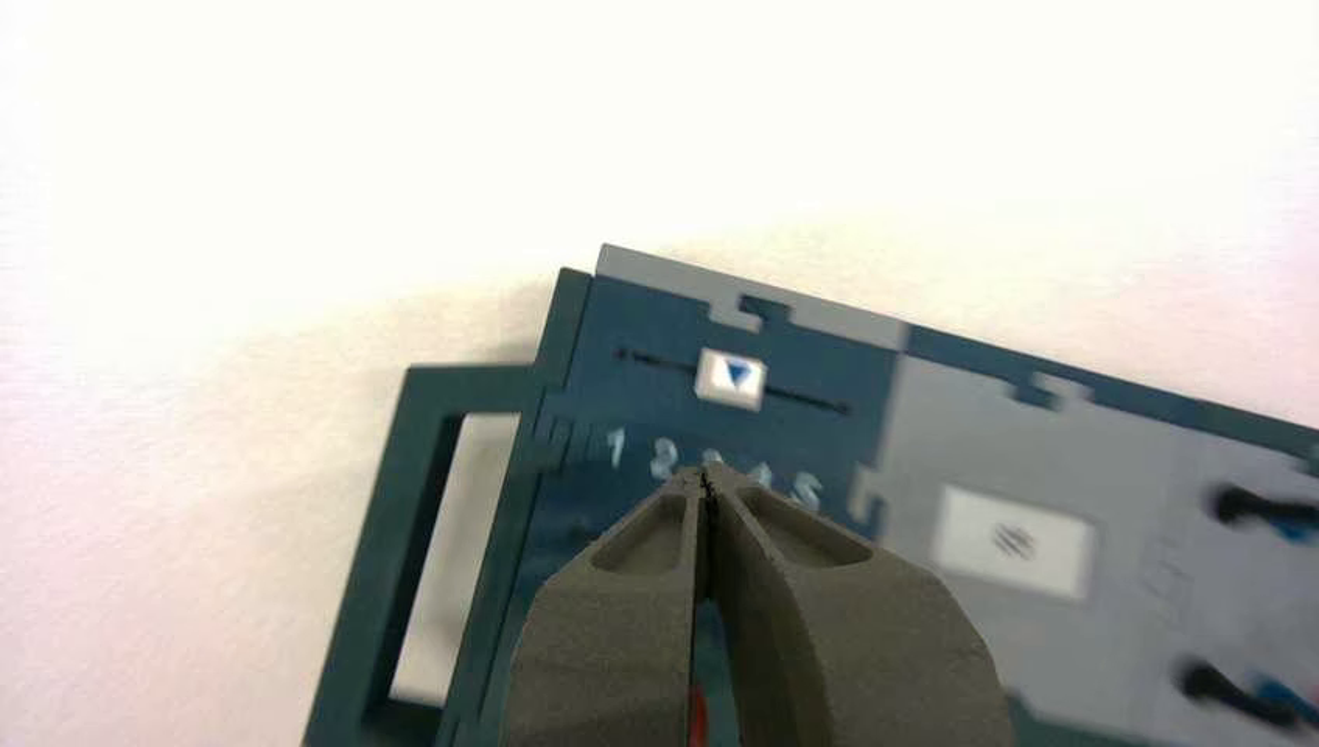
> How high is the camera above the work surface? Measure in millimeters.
about 291 mm
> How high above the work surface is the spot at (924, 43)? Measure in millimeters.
about 0 mm
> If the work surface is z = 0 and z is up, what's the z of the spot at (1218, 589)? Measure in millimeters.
about 88 mm
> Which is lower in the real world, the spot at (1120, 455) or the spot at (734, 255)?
the spot at (734, 255)
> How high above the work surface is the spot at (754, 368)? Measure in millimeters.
about 88 mm
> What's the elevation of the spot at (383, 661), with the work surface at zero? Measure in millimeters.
about 83 mm
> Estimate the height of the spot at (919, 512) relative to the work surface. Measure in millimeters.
about 87 mm
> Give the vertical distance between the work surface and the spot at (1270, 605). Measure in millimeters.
about 89 mm
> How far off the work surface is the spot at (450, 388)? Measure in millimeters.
about 87 mm
